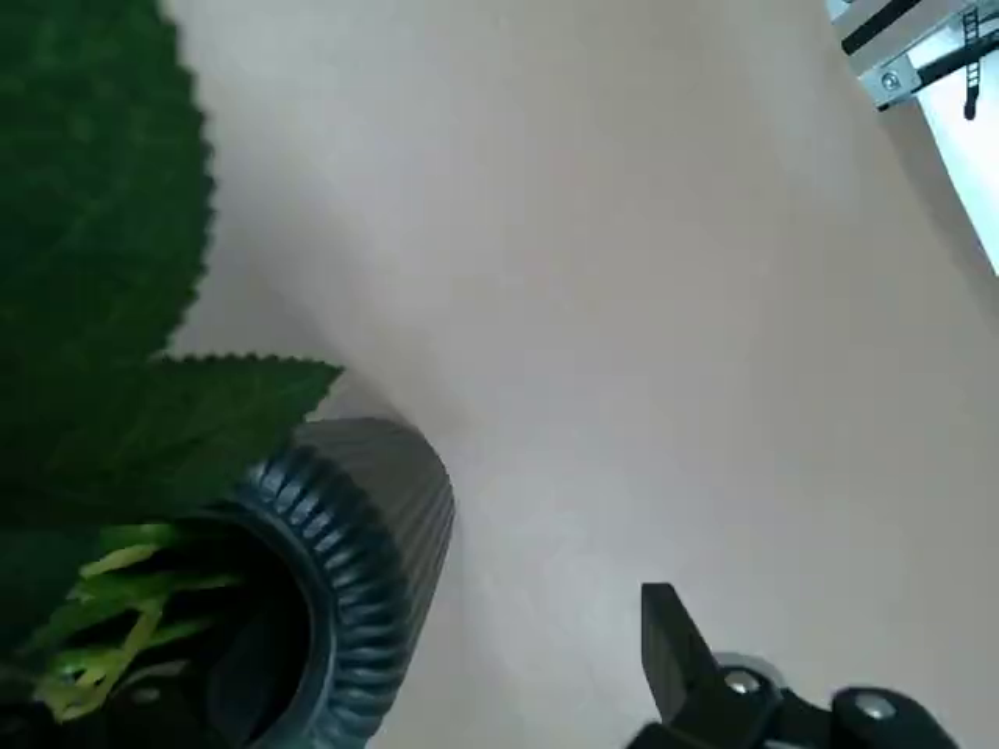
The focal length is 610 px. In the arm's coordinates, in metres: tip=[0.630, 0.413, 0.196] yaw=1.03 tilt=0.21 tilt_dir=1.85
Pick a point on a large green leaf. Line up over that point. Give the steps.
Large green leaf: at (105, 186)
Going straight down, the gripper lands at: (442, 496)
Error right in the image ≈ -0.064 m
Error up in the image ≈ 0.083 m
Image right, in the arm's axes = (cos(yaw), sin(yaw)) = (cos(1.03), sin(1.03)) = (0.515, 0.857)
Image up, in the arm's axes = (-sin(yaw), cos(yaw)) = (-0.857, 0.515)
Move = error right · image right + error up · image up = -0.064 · (0.515, 0.857) + 0.083 · (-0.857, 0.515) = (-0.104, -0.012) m
Target = tip + move = (0.630, 0.413) + (-0.104, -0.012) = (0.526, 0.401) m
Distance to move = √((-0.104)² + (-0.012)²) = 0.105 m
Already lined up (within 0.02 m)? 0.105 ≥ 0.02, so no
